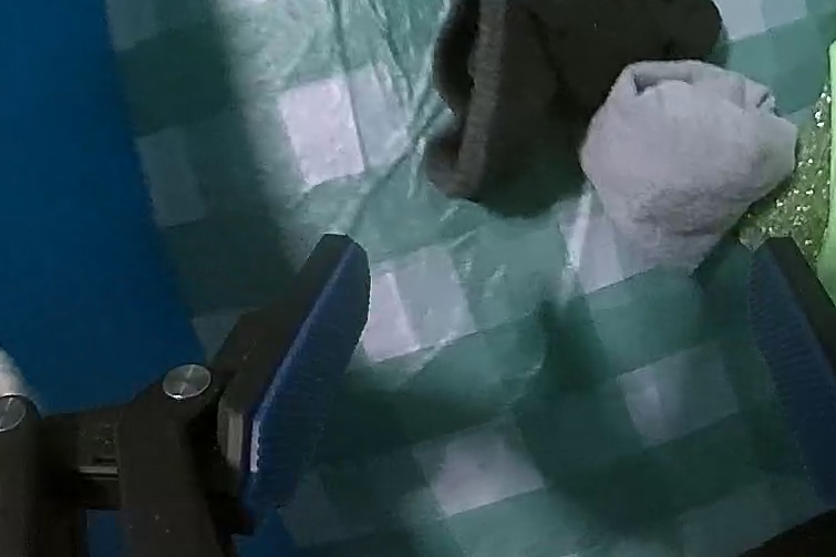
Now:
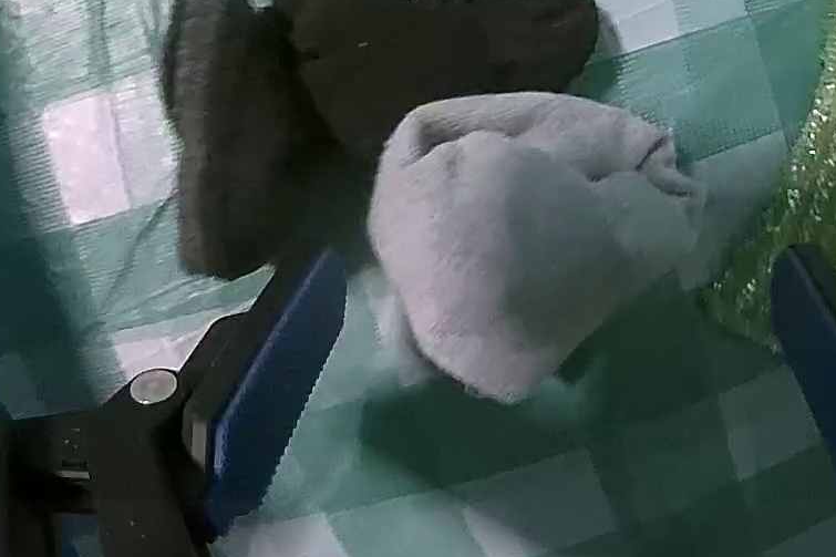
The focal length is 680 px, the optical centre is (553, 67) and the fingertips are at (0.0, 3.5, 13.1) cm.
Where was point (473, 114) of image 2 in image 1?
[659, 72]
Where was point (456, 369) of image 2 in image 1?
[651, 248]
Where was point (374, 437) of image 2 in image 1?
[552, 343]
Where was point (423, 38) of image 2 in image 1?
[623, 25]
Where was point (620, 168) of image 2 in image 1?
[748, 109]
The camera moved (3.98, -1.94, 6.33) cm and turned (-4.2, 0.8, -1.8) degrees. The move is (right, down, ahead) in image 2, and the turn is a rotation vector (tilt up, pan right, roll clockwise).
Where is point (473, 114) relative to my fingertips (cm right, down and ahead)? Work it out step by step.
In image 1: (659, 72)
Lens distortion: small
With the camera's turn undone = (659, 72) rotated by (4.2, -0.8, 1.8) degrees = (650, 25)
Parallax in x = 650 - 473 = 177 px
Pixels from centre = 650 - 553 = 97 px
Depth = (focal length * move right - pixels from centre * move ahead) / parallax = (680 * 3.98 - 97 * 6.33) / 177 = (2706.4 - 614.01) / 177 = 2092.39 / 177 = 11.8 cm
Right of the camera = (x - centre x) * depth / focal length = (473 - 553) * 11.8 / 680 = -1.4 cm
Down from the camera = (y - centre y) * depth / focal length = (114 - 67) * 11.8 / 680 = 0.8 cm
From the fingertips = (right, down, depth) - fingertips = (-1.4, 0.8, 11.8) - (0.0, 3.5, 13.1) = (-1.4, -2.7, -1.3) cm
Would the fingertips close on that exact spot? no
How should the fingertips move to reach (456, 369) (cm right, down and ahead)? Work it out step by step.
In image 1: (651, 248)
Lens distortion: significant, but it mostly cancels in the depth
With the camera's turn undone = (651, 248) rotated by (4.2, -0.8, 1.8) degrees = (635, 198)
Parallax in x = 635 - 456 = 179 px
Pixels from centre = 635 - 553 = 82 px
Depth = (focal length * move right - pixels from centre * move ahead) / parallax = (680 * 3.98 - 82 * 6.33) / 179 = (2706.4 - 519.06) / 179 = 2187.34 / 179 = 12.2 cm
Right of the camera: about -1.9 cm
Down from the camera: about 5.9 cm
From the fingertips = (right, down, depth) - fingertips = (-1.9, 5.9, 12.2) - (0.0, 3.5, 13.1) = (-1.9, 2.4, -0.9) cm
Would the fingertips close on that exact spot? no
